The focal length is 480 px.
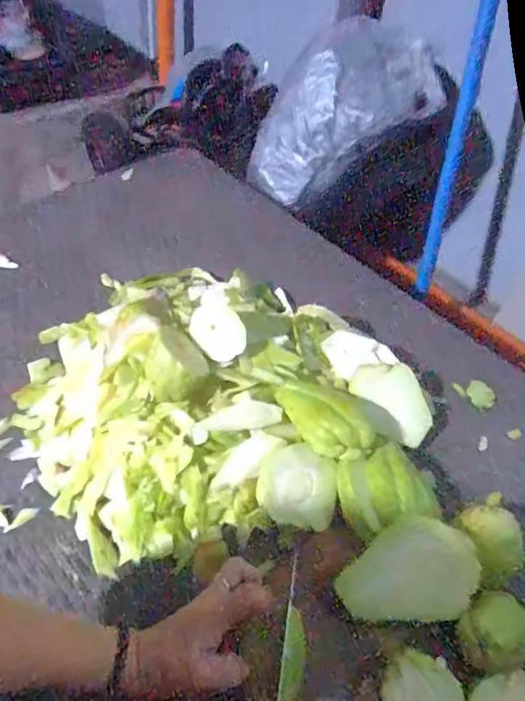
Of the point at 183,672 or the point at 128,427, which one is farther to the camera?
the point at 128,427

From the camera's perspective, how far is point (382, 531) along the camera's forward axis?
1.573 ft

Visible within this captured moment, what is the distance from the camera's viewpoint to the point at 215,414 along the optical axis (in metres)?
0.55

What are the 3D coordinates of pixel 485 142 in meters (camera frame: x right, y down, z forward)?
(0.456, -0.425, 0.980)

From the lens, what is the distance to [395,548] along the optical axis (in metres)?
0.47

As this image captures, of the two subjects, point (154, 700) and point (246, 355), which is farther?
point (246, 355)

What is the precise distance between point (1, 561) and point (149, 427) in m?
0.20

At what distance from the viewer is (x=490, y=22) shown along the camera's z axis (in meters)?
0.80

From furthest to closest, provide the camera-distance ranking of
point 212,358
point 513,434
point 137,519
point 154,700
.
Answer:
point 513,434 → point 212,358 → point 137,519 → point 154,700

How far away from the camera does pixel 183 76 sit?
109.7 cm

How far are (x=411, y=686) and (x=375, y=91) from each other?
920mm

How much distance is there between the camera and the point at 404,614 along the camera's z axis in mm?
454

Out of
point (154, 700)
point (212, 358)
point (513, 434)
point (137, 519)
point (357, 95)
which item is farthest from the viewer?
point (357, 95)

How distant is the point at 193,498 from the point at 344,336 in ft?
0.99

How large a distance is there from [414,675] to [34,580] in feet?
1.25

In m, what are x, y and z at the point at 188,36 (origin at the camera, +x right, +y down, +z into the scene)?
(-0.161, -0.679, 1.037)

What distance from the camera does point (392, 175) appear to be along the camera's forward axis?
3.361ft

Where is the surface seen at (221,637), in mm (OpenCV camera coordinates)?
(-33, 234, 391)

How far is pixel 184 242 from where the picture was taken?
3.990ft

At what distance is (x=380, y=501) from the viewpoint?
508 mm

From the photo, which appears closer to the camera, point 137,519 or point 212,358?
point 137,519

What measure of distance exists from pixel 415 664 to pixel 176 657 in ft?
0.68

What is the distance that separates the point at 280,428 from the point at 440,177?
732 millimetres
